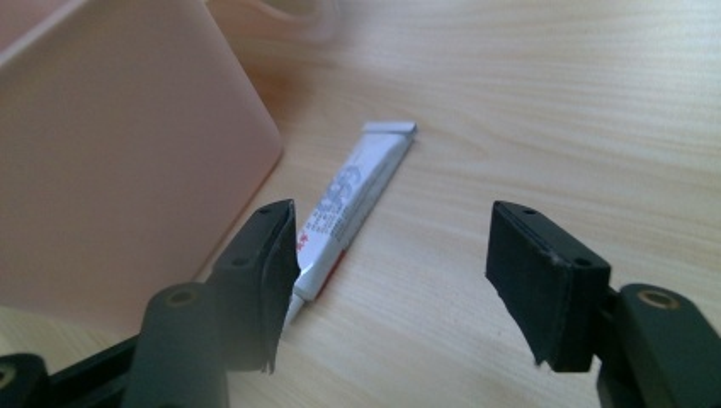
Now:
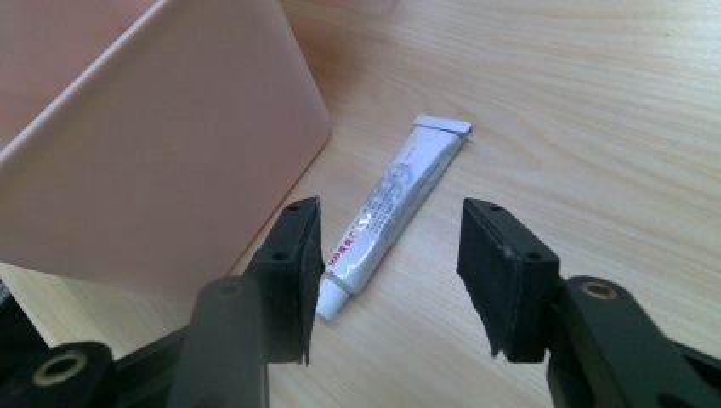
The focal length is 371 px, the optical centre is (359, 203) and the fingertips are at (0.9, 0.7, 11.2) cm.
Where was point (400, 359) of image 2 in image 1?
[363, 365]
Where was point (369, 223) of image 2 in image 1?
[320, 225]
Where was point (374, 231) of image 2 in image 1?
[324, 232]
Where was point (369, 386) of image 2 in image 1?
[330, 398]
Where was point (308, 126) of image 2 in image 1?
[258, 141]
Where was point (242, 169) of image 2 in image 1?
[185, 181]
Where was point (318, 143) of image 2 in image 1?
[270, 160]
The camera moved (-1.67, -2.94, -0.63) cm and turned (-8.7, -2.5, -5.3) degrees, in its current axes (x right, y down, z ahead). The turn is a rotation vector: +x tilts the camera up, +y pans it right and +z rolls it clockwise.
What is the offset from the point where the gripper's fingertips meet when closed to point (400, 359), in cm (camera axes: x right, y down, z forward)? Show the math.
Match in image 1: (363, 365)
Lens distortion: small
With the camera's turn undone = (363, 365) rotated by (8.7, 2.5, 5.3) degrees = (367, 302)
Parallax in y = 302 - 359 = -57 px
Pixels from centre = 302 - 203 = 99 px
Depth = (focal length * move down - pixels from centre * move ahead) / parallax = (371 * (-2.94) - 99 * (-0.63)) / (-57) = (-1090.74 - (-62.37)) / (-57) = -1028.37 / (-57) = 18.0 cm
Right of the camera = (x - centre x) * depth / focal length = (400 - 359) * 18.0 / 371 = 2.0 cm
Down from the camera = (y - centre y) * depth / focal length = (359 - 203) * 18.0 / 371 = 7.6 cm
From the fingertips = (right, down, depth) - fingertips = (2.0, 7.6, 18.0) - (0.9, 0.7, 11.2) = (1.1, 6.9, 6.8) cm
Would closing now pinch that exact spot? no
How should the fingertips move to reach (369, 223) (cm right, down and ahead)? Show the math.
Match in image 1: (320, 225)
Lens distortion: small
With the camera's turn undone = (320, 225) rotated by (8.7, 2.5, 5.3) degrees = (337, 166)
Parallax in y = 166 - 223 = -57 px
Pixels from centre = 166 - 203 = -37 px
Depth = (focal length * move down - pixels from centre * move ahead) / parallax = (371 * (-2.94) - (-37) * (-0.63)) / (-57) = (-1090.74 - 23.31) / (-57) = -1114.05 / (-57) = 19.5 cm
Right of the camera = (x - centre x) * depth / focal length = (369 - 359) * 19.5 / 371 = 0.5 cm
Down from the camera = (y - centre y) * depth / focal length = (223 - 203) * 19.5 / 371 = 1.1 cm
From the fingertips = (right, down, depth) - fingertips = (0.5, 1.1, 19.5) - (0.9, 0.7, 11.2) = (-0.4, 0.4, 8.3) cm
Would closing now pinch that exact spot? no
